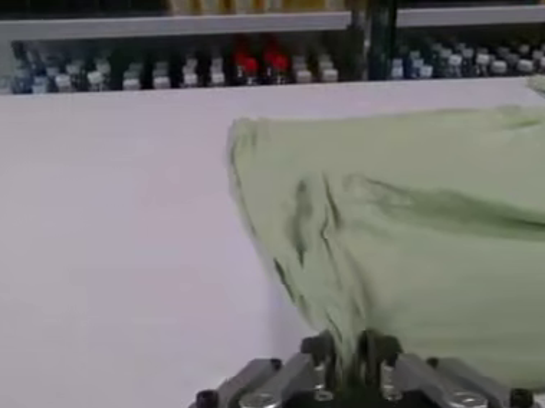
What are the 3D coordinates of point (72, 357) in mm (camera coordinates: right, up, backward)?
(-98, -76, -240)

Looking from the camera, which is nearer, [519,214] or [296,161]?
[519,214]

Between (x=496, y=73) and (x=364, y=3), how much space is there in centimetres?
46.8

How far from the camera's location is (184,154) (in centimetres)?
41.3

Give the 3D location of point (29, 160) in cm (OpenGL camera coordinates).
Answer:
(-19.9, 3.5, -41.4)

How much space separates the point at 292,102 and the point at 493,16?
0.966 metres

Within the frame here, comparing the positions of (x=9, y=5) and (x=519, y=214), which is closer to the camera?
(x=519, y=214)

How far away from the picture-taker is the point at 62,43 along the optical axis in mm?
1367

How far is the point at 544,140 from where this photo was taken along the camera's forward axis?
0.410 m

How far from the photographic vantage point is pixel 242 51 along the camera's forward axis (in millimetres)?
1330

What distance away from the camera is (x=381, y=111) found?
47.8 cm

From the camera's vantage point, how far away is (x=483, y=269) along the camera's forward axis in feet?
0.871

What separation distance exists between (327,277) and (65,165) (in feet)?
0.822

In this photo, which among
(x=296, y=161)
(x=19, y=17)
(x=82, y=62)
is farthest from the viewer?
(x=82, y=62)

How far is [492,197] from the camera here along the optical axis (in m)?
0.327

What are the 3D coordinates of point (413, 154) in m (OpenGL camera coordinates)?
(0.120, 0.042, -0.397)

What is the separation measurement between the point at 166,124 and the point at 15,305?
9.29 inches

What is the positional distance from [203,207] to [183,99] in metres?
0.206

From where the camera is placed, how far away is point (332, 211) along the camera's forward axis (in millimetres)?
321

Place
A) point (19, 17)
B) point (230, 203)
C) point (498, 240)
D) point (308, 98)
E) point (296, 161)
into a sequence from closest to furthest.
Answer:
point (498, 240) → point (230, 203) → point (296, 161) → point (308, 98) → point (19, 17)

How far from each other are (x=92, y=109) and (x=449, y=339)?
1.334ft

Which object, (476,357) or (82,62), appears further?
(82,62)

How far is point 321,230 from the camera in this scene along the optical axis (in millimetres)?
301
